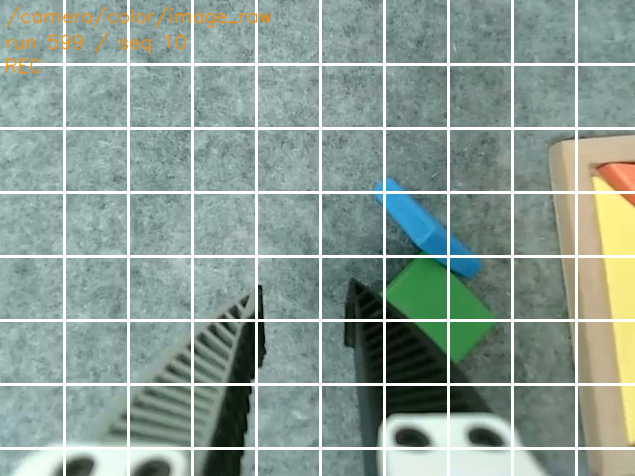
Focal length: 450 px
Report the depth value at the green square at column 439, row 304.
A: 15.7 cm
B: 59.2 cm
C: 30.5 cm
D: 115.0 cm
A

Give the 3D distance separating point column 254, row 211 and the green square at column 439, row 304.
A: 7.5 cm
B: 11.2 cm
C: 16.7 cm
A

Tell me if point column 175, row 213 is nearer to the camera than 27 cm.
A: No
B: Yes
B

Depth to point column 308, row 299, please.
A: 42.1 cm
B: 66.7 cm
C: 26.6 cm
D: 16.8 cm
D

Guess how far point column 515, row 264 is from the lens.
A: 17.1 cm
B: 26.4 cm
A

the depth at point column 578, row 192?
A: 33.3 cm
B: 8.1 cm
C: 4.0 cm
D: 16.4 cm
D

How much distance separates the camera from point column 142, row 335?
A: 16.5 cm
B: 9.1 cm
A

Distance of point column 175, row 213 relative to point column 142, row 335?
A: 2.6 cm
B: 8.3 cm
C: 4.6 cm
C

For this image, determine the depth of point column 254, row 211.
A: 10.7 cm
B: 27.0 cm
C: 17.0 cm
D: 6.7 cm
C

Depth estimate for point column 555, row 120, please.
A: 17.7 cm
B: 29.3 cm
A

